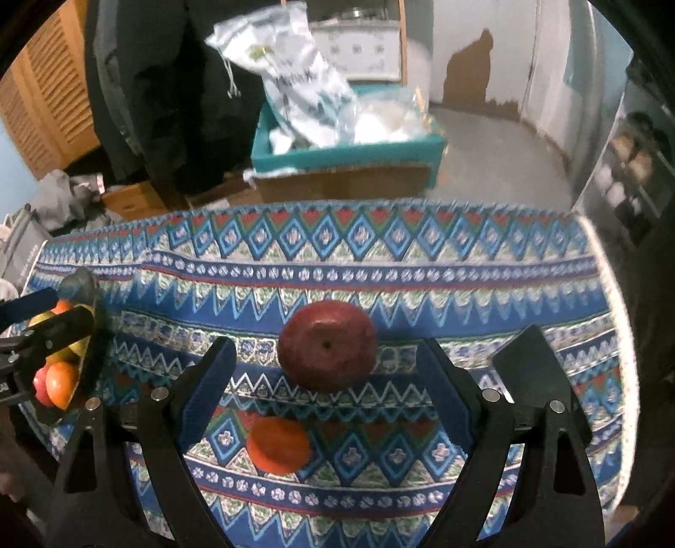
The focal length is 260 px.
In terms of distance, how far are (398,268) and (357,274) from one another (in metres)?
0.041

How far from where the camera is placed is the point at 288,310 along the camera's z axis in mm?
243

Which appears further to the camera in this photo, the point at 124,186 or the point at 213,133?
the point at 124,186

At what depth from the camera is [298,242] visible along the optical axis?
270 mm

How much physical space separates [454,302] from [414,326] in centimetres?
4.8

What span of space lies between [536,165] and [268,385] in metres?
1.455

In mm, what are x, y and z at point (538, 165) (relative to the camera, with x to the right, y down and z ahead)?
(1067, -537, 900)

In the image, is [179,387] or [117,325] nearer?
[179,387]

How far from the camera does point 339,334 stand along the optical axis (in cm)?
16.8

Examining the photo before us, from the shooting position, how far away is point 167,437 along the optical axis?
0.050m

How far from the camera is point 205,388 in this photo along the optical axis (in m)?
0.079

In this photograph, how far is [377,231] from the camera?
0.260m

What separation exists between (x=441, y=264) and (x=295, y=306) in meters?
0.150

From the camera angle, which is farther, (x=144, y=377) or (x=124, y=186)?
(x=124, y=186)

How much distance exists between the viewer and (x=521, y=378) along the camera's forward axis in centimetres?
17.1

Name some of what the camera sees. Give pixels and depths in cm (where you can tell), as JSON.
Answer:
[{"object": "shelf", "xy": [633, 155]}, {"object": "white bag", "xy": [290, 80], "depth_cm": 37.2}]

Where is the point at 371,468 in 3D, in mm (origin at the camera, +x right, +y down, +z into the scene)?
(36, 156, 162)

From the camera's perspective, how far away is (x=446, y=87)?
3.669 ft
